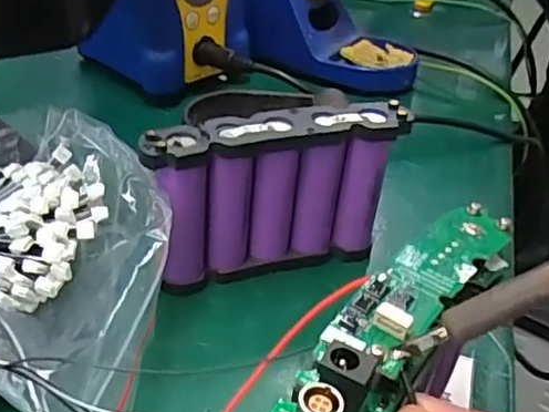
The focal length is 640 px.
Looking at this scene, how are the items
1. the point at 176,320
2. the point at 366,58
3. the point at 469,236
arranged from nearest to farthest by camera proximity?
the point at 469,236 < the point at 176,320 < the point at 366,58

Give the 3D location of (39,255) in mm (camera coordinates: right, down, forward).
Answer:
(-78, 16, 207)

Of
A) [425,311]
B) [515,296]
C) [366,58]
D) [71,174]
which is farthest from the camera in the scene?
[366,58]

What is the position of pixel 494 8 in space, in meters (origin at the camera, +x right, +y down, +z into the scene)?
(0.234, -0.212, 0.714)

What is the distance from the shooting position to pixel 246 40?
477mm

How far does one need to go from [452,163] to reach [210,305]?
0.21 m

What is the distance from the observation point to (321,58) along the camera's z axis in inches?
19.51

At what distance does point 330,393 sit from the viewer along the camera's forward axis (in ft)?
0.42

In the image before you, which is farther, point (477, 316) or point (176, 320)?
point (176, 320)

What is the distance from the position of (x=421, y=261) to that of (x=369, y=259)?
14.8 centimetres

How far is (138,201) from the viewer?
24.9cm

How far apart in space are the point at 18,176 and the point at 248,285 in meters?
0.11

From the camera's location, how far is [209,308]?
28.3 centimetres

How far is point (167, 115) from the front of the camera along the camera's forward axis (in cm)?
42.9

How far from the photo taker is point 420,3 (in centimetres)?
69.2

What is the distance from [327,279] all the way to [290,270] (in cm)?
1.8

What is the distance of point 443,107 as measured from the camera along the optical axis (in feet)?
1.65

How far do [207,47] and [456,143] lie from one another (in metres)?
0.18

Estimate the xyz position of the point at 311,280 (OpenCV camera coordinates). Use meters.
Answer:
(0.017, 0.035, 0.302)

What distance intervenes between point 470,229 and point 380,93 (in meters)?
0.32

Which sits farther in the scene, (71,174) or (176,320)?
(176,320)

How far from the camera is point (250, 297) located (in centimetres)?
29.0

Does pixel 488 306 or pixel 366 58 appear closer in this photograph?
pixel 488 306
